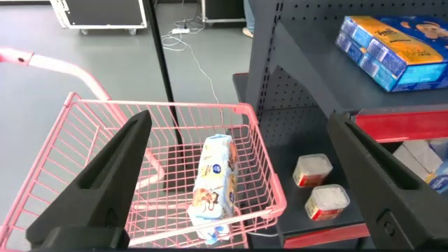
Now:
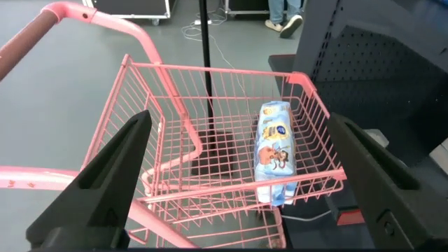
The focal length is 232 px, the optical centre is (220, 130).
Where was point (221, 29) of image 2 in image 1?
[199, 38]
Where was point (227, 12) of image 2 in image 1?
[204, 20]
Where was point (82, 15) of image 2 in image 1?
[18, 59]
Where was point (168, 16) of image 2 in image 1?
[144, 26]
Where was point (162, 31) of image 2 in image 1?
[140, 41]
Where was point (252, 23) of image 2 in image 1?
[230, 31]
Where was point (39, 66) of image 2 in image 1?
[10, 81]
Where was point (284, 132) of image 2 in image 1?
[219, 171]
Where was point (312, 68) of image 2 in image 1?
[258, 98]
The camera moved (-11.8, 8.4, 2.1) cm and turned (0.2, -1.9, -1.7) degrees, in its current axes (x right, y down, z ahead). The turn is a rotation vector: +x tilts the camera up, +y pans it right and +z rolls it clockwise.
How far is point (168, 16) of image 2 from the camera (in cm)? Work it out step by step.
Same point in image 1: (144, 26)
Lens distortion: small
With the camera's turn undone = (144, 26) rotated by (-0.2, 1.9, 1.7) degrees = (156, 26)
Shift in x = 156 - 168 = -12 px
Pixels from centre = 156 - 220 = -64 px
Depth = (focal length * move right - pixels from centre * move ahead) / shift = (232 * (-11.8) - (-64) * 2.1) / (-12) = (-2737.6 - (-134.4)) / (-12) = -2603.2 / (-12) = 216.9 cm
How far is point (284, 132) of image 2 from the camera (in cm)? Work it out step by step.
Same point in image 1: (219, 171)
Lens distortion: small
With the camera's turn undone = (219, 171) rotated by (-0.2, 1.9, 1.7) degrees = (225, 172)
Shift in x = 225 - 284 = -59 px
Pixels from centre = 225 - 220 = 5 px
Depth = (focal length * move right - pixels from centre * move ahead) / shift = (232 * (-11.8) - 5 * 2.1) / (-59) = (-2737.6 - 10.5) / (-59) = -2748.1 / (-59) = 46.6 cm
